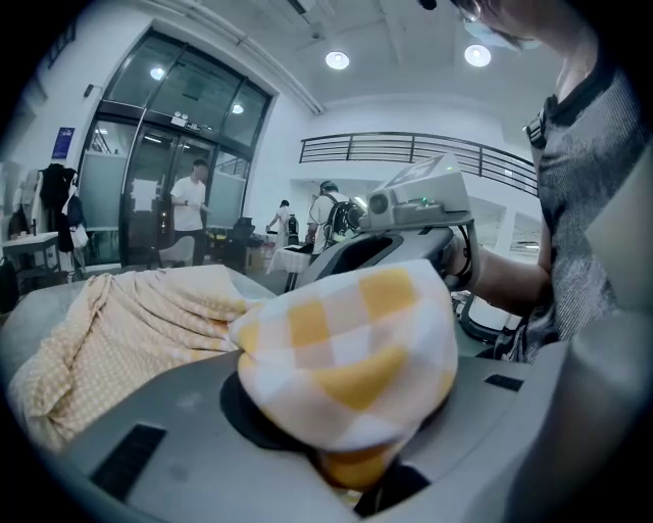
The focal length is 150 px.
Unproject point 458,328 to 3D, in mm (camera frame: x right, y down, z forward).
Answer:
(2099, 1110, 1977)

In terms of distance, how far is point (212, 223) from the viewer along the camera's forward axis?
2.895m

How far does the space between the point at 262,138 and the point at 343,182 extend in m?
2.290

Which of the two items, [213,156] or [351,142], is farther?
[351,142]

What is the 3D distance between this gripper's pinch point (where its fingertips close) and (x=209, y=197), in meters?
3.890

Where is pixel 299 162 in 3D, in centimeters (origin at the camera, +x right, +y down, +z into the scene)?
(-90.6, -286.5, 402.5)

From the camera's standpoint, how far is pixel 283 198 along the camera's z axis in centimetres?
406.9

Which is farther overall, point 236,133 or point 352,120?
point 352,120

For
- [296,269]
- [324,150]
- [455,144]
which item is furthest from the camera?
[324,150]

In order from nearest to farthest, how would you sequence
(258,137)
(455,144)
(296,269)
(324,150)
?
(296,269), (455,144), (258,137), (324,150)

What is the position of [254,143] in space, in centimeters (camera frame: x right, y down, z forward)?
(-188.3, -291.5, 305.6)

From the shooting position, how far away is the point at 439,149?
8.036 ft

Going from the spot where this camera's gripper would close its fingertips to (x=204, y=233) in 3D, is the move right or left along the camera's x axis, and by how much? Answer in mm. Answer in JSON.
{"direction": "left", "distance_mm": 2710}

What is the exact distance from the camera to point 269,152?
323.2 cm

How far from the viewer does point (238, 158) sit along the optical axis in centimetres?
292.4

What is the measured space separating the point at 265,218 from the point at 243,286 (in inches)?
139.54

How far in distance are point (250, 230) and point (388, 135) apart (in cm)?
366.7

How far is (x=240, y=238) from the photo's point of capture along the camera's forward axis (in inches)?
96.55

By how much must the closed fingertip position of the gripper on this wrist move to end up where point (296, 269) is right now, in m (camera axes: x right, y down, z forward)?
(-0.379, 0.038, 1.545)

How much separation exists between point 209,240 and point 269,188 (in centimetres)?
193.6

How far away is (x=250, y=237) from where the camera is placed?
263.0 cm

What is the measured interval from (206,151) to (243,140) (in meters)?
0.994

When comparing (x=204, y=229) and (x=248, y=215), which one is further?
(x=248, y=215)

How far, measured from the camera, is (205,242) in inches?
110.27

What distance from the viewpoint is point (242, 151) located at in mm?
2863

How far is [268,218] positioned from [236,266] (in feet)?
5.644
